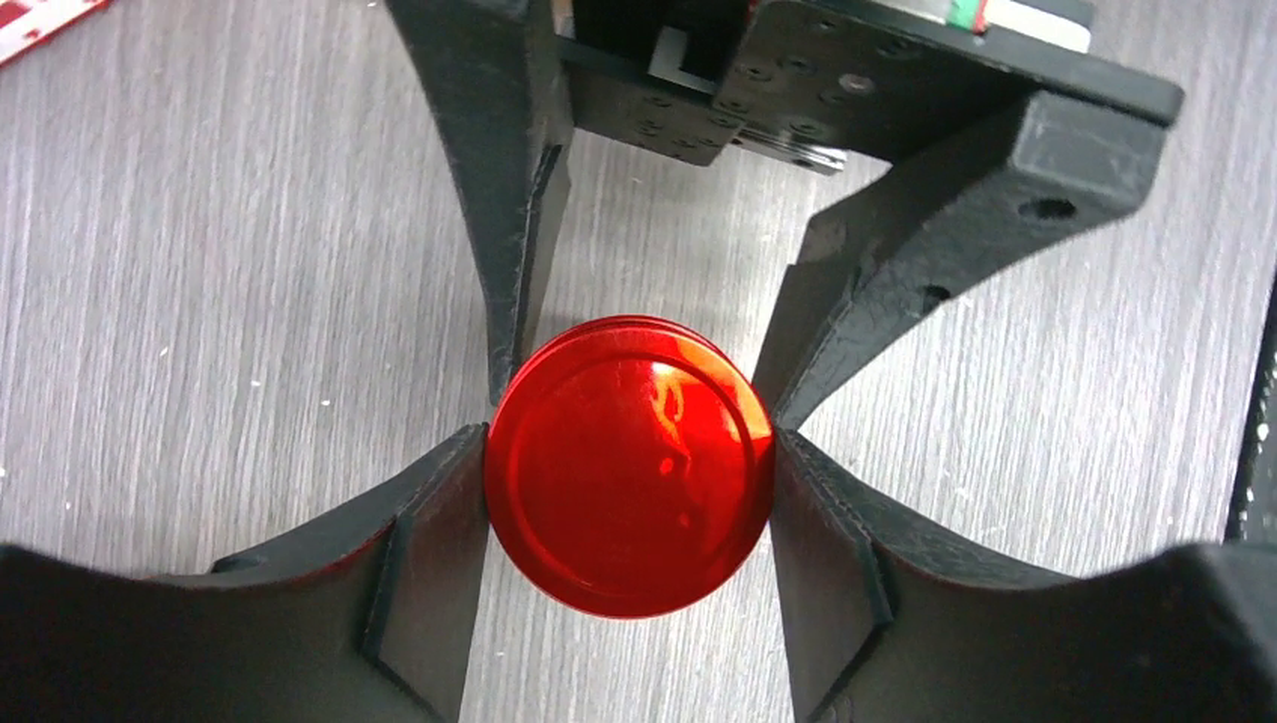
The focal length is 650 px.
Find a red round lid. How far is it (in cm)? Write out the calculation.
Position in the image: (627, 463)
Edge pixels: (629, 317), (629, 616)
Apparent size = 616 - 317 = 299 px
Physical size ≈ 6.3 cm
Distance from the camera = focal length * physical size / apparent size = 650 * 6.3 / 299 = 13.7 cm
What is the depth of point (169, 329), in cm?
24.5
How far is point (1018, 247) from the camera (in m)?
0.11
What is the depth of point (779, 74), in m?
0.11
